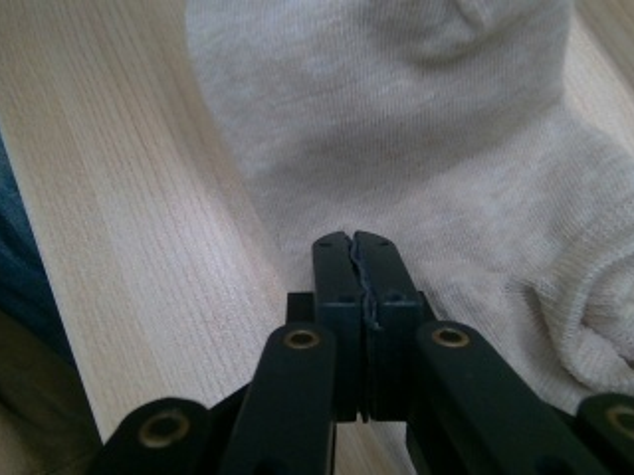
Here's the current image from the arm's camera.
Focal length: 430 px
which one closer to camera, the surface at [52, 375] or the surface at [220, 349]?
The surface at [220, 349]
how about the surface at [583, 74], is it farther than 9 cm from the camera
Yes
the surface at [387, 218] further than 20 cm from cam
No
